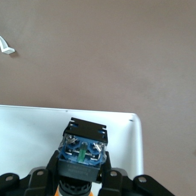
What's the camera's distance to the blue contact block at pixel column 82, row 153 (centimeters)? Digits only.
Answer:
13.3
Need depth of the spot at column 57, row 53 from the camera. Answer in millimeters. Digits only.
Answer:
460
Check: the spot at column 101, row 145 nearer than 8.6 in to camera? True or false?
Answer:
true
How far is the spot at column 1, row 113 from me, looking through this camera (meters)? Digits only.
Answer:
0.252
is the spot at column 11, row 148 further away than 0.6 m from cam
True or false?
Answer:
false
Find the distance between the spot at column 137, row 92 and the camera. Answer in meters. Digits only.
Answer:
0.436
